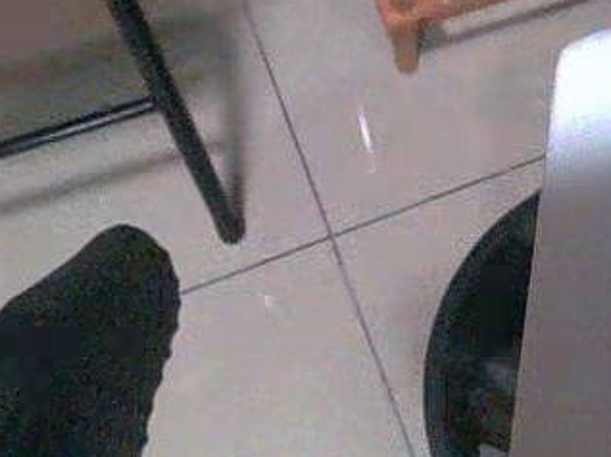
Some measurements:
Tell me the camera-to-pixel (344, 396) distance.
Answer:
65.4cm.
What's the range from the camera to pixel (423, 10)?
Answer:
65.5cm.
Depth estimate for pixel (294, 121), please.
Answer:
75.0cm.
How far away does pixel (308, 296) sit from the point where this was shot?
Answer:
69.0cm.
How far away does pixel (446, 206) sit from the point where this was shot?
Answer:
69.7cm.
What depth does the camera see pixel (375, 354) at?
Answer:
66.2cm.
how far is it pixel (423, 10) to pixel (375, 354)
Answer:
29.5cm.
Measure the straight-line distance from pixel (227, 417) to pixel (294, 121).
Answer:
27.9cm.
